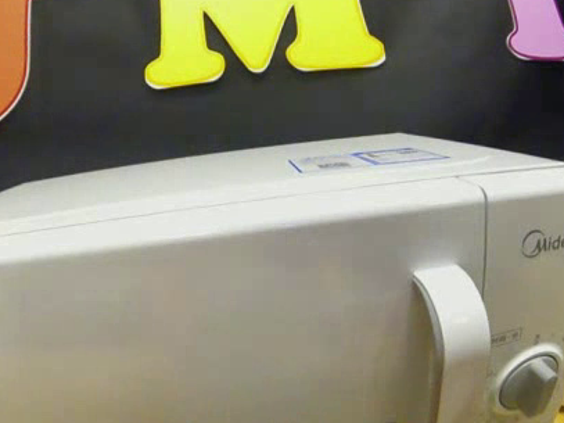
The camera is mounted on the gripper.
Prompt: Report the depth value at the point at column 293, row 64.
Response: That's 603mm.

Prompt: Tell me: the point at column 419, row 182 or the point at column 218, row 60, which is nearer the camera?
Response: The point at column 419, row 182 is nearer the lens.

Prompt: Tell me the distance between the point at column 17, row 81 and the point at column 68, row 291.
Response: 557mm or so.

